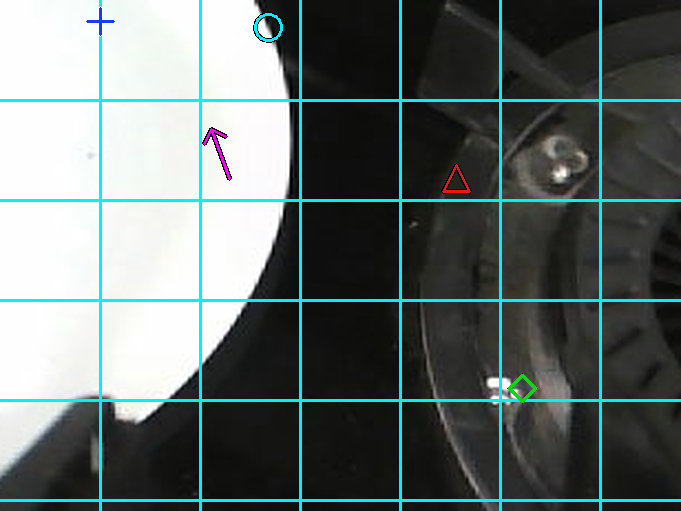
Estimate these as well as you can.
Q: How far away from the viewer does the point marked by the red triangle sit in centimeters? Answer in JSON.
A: {"estimate_cm": 29.6}
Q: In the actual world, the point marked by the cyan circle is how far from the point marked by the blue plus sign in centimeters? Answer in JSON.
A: {"estimate_cm": 5.0}
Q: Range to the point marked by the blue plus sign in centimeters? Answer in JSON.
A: {"estimate_cm": 30.9}
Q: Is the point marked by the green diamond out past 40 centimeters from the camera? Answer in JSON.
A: {"estimate": false}
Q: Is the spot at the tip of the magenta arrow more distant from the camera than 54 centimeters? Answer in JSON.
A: {"estimate": false}
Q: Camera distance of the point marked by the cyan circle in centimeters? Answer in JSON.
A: {"estimate_cm": 32.3}
